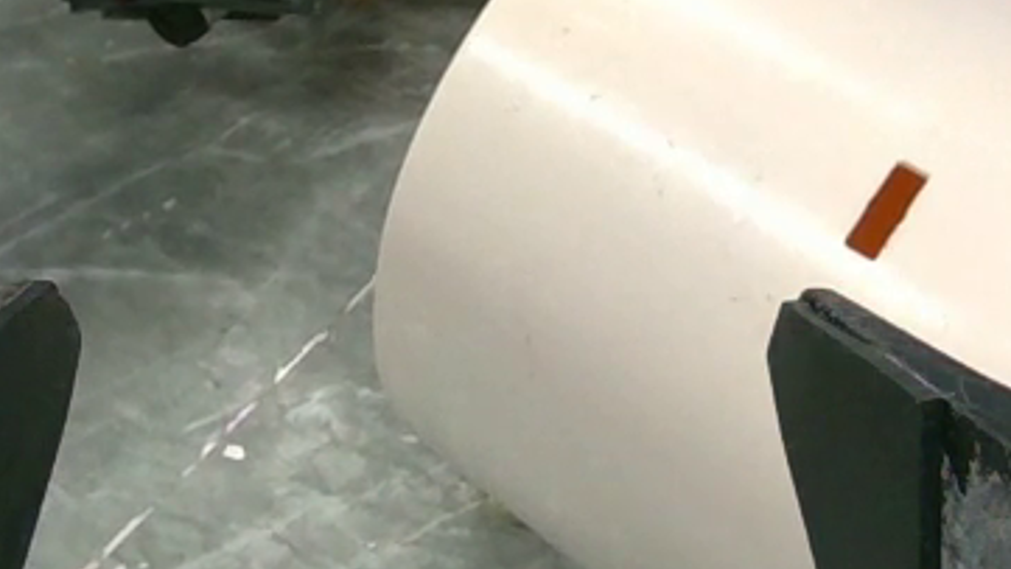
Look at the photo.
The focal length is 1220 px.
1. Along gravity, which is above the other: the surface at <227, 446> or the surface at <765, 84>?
the surface at <765, 84>
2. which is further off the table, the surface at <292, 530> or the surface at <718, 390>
the surface at <718, 390>
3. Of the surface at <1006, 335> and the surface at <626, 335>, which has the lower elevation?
the surface at <626, 335>
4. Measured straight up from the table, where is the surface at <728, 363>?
212 mm
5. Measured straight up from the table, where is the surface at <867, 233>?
238 mm
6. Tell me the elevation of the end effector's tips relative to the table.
320 mm
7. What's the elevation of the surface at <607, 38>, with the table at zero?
239 mm
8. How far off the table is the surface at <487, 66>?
229 mm
